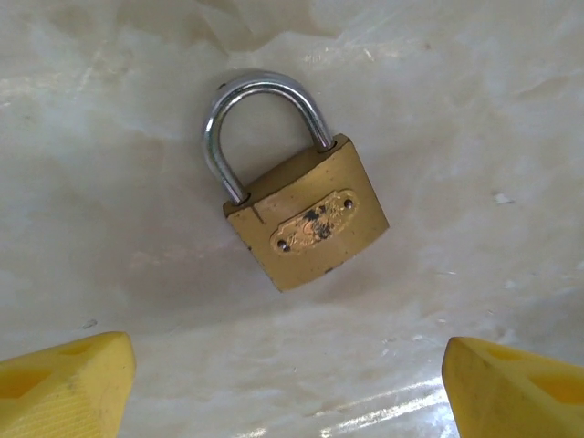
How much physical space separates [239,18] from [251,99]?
2.3 centimetres

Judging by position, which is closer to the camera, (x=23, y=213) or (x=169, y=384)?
(x=23, y=213)

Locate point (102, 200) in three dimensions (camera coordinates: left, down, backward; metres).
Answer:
(0.060, -0.007, -0.116)

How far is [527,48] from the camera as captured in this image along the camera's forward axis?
0.129 m

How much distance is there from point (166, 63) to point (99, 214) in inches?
2.10

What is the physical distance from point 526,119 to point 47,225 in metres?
0.181

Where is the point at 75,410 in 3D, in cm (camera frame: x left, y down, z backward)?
(4.2, 3.7, -7.0)

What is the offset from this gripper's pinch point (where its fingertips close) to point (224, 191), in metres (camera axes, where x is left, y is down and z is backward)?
(0.021, -0.044, -0.024)

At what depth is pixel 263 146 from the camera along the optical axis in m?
0.121

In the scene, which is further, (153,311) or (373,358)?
(373,358)

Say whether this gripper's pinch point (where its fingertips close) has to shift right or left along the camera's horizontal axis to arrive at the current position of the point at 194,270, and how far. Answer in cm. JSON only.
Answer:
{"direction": "left", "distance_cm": 3.5}

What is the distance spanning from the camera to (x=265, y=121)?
0.118 meters

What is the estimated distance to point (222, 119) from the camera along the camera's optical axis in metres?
0.107

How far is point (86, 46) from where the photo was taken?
0.097 meters

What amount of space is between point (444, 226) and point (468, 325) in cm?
7.0

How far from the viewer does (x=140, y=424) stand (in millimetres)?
164

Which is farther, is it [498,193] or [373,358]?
[373,358]

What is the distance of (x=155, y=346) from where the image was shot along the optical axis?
0.483 ft

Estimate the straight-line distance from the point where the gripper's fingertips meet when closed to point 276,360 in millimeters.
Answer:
80

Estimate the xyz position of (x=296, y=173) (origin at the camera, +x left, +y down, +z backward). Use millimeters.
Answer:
(-3, -15, -114)

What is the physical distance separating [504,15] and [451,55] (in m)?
0.022

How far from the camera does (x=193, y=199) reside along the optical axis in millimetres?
124

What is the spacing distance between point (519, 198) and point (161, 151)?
15.3 cm

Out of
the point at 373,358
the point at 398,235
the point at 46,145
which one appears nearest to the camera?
the point at 46,145

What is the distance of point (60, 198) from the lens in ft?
0.369

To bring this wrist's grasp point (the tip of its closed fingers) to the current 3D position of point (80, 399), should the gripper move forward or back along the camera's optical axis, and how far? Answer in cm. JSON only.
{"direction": "back", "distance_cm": 2.2}

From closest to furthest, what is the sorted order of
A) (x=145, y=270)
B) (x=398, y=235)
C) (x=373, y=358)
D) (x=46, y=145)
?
(x=46, y=145) → (x=145, y=270) → (x=398, y=235) → (x=373, y=358)
